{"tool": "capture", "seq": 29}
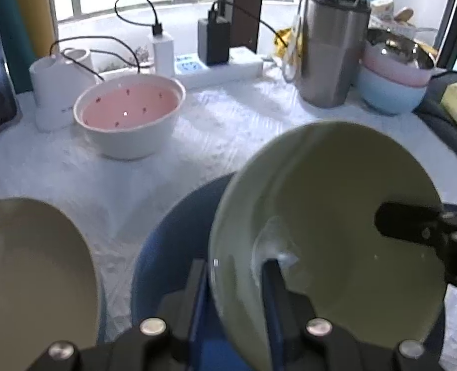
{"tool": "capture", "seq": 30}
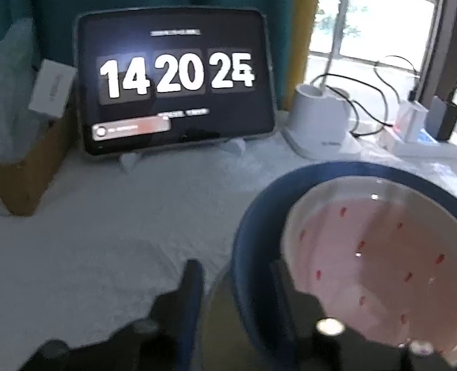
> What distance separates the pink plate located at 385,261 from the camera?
I'd estimate 178mm.
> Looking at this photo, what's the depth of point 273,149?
It's 395mm away.
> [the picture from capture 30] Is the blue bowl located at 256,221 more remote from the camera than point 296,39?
no
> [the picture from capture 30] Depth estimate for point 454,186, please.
The camera is 364mm from point 454,186.
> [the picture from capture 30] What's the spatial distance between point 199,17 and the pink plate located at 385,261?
Approximately 342mm.
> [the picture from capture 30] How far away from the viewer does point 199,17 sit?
344mm, roughly.
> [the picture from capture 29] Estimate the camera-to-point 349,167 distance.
Roughly 144mm.
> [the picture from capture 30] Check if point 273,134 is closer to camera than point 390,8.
yes
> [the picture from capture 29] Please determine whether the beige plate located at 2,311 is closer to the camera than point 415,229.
no
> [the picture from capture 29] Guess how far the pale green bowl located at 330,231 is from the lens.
About 156mm from the camera.
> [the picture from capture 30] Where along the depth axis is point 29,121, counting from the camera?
That's 240mm.
